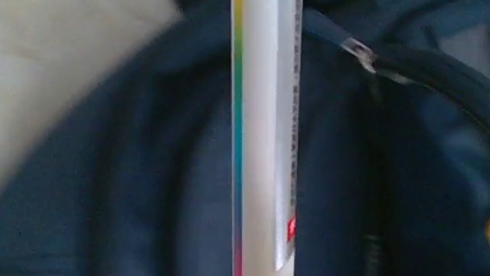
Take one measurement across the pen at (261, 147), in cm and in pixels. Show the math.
Actual size ~ 1.0 cm
Edge pixels: (232, 147), (297, 149)
Size in pixels = sqrt((297 - 232)**2 + (149 - 147)**2) = 65 px
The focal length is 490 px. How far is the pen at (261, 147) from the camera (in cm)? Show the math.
Distance = focal length * actual size / size in pixels = 490 * 1.0 / 65 = 7.5 cm
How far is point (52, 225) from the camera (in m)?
0.184
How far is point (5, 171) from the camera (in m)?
0.203
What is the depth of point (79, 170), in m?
0.187
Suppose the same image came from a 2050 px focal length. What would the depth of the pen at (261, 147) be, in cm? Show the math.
Distance = focal length * actual size / size in pixels = 2050 * 1.0 / 65 = 31.5 cm
